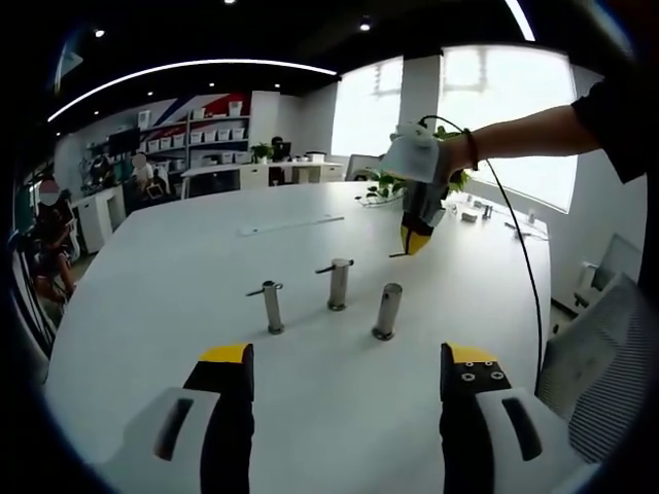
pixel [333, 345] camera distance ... 8.6 inches
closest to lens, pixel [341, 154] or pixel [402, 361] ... Pixel [402, 361]
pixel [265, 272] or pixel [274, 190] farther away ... Pixel [274, 190]
